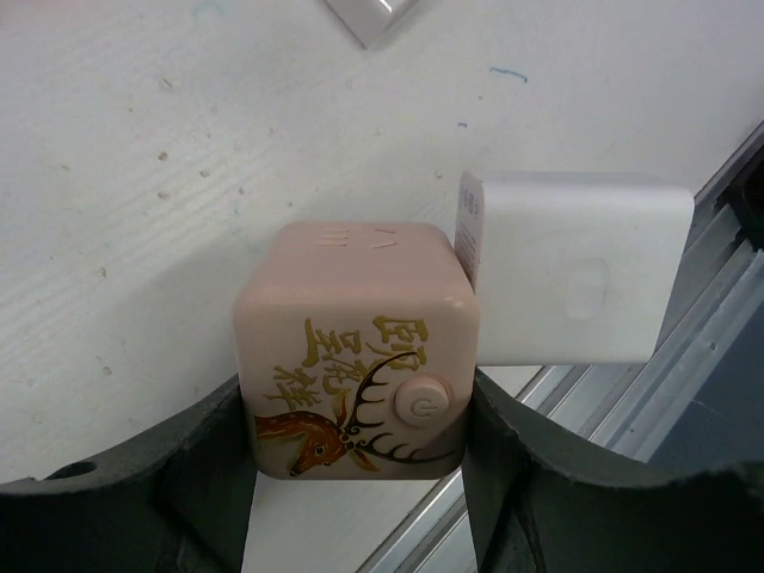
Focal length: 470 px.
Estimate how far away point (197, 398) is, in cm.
18.1
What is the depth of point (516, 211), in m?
0.11
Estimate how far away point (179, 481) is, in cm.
7.5
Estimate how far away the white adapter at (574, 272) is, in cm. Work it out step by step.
Real size ≈ 5.2 cm
Edge pixels: (574, 173), (574, 363)
Size in pixels = 363 - 173 = 190 px
Distance = focal length · real size / size in pixels = 470 · 5.2 / 190 = 12.9 cm
